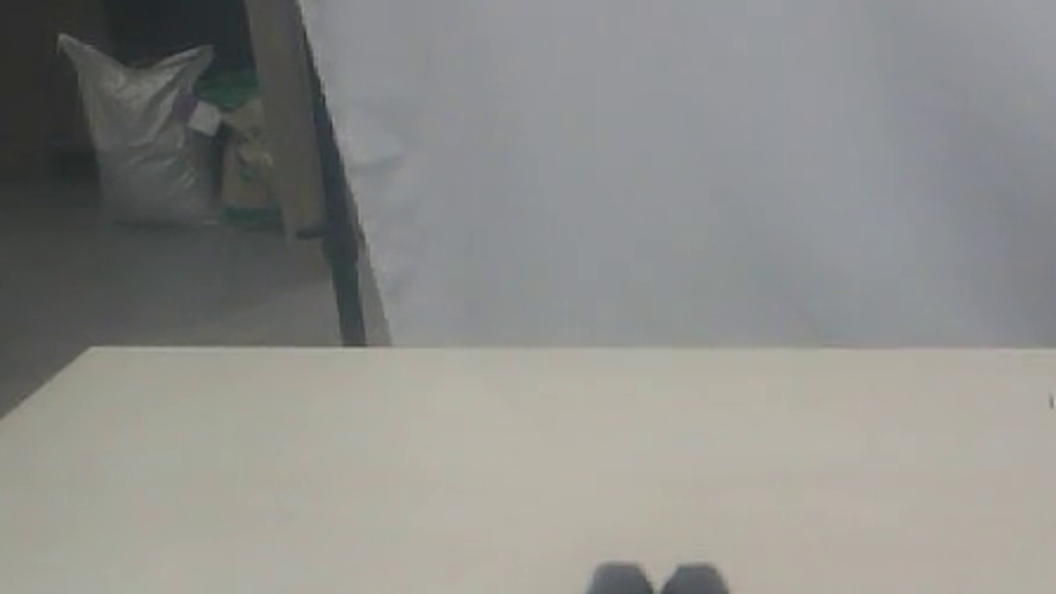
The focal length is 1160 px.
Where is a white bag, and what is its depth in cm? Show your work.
Pixel: (149, 154)
Edges: (136, 69), (140, 222)
Span in the image = √((140 − 136)² + (222 − 69)²) = 153 px
Actual span ≈ 27.7 cm
Depth = focal length × actual span / span in the image = 1160 × 27.7 / 153 = 210.0 cm
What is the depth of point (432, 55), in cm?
77.3
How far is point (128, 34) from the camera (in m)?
2.230
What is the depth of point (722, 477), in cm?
55.4
